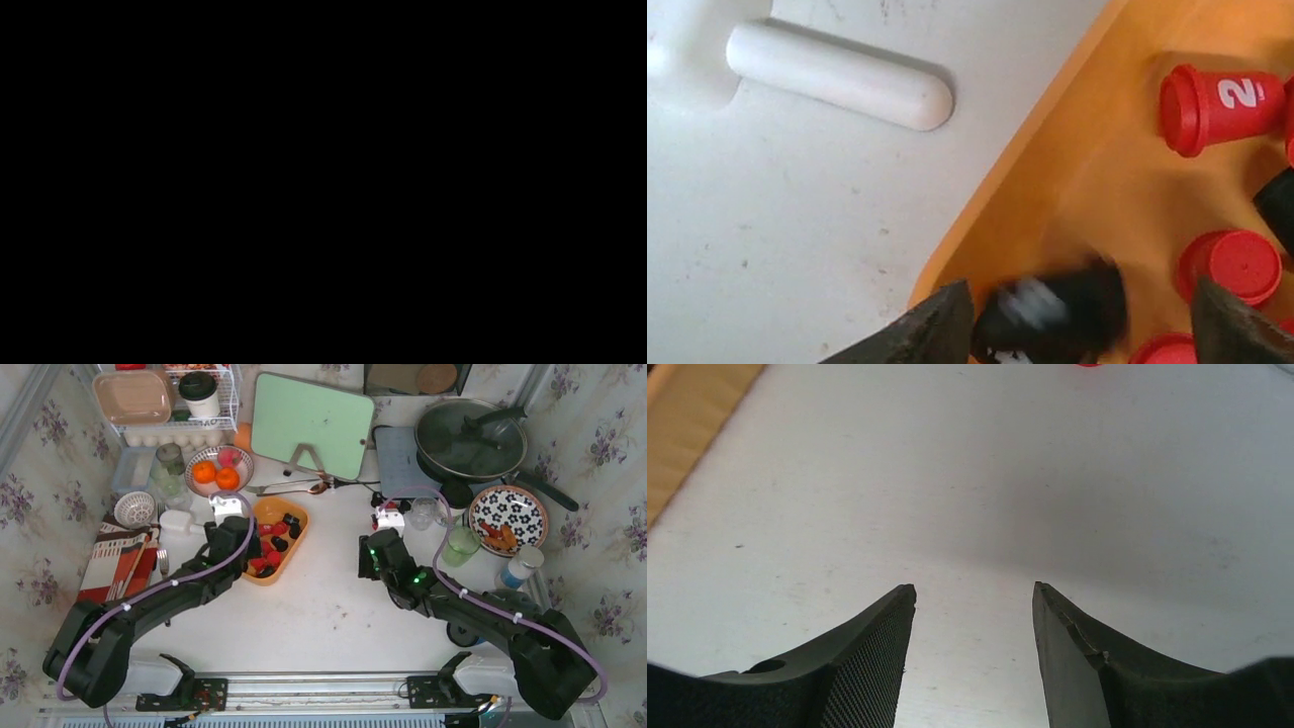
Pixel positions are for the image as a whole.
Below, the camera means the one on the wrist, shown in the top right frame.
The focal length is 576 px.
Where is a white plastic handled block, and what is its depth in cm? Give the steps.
Position in the image: (841, 83)
Edges: (728, 40), (953, 108)
Apparent size = √((953 - 728)² + (108 - 40)²) = 235 px
Actual size ≈ 10.4 cm
Distance = focal length × actual size / apparent size = 576 × 10.4 / 235 = 25.5 cm
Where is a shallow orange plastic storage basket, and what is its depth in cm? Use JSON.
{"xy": [1067, 134], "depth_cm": 21.2}
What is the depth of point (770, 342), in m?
0.24
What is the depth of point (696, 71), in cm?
24.1
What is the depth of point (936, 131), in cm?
25.4
